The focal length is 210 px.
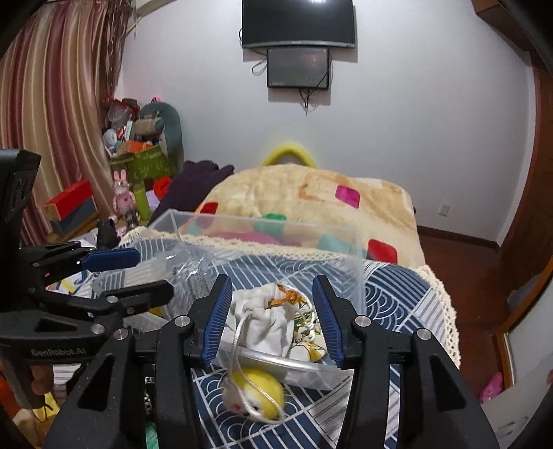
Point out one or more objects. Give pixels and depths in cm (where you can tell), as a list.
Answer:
- clear plastic bin [358, 249]
- white drawstring pouch [266, 321]
- yellow plush toy [253, 392]: 11.6 cm
- clear bag [194, 276]

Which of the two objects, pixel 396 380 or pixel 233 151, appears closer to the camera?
pixel 396 380

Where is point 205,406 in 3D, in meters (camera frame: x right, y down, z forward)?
(-0.058, 0.159, 0.135)

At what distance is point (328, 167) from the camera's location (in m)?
1.43

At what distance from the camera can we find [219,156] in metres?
1.61

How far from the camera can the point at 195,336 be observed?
70 millimetres

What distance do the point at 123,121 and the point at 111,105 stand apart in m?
0.25

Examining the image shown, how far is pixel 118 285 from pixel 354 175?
1.50 metres

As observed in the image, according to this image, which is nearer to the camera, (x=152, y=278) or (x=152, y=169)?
(x=152, y=278)

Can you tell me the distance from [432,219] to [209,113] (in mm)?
1951

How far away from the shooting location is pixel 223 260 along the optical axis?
30.4 centimetres

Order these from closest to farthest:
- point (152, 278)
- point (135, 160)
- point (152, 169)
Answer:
1. point (152, 278)
2. point (135, 160)
3. point (152, 169)

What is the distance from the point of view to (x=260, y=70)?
3.783 feet

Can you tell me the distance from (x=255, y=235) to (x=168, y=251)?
134 mm

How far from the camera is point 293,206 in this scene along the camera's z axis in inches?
24.27

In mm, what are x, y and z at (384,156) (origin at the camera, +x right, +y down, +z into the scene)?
(778, -498, 1256)

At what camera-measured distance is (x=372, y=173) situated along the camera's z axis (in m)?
1.35

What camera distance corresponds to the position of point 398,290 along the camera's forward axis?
0.21 meters
